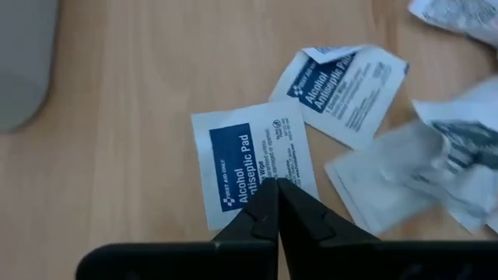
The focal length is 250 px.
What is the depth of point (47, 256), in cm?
11.7
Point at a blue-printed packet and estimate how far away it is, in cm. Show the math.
Position in the image: (343, 80)
Edge pixels: (292, 60), (387, 109)
Span in the image = √((387 − 292)² + (109 − 60)²) = 107 px
Physical span ≈ 5.1 cm
Distance from the camera = focal length × physical span ÷ span in the image = 250 × 5.1 ÷ 107 = 11.9 cm
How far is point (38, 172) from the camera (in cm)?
12.5
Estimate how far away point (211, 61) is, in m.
0.130
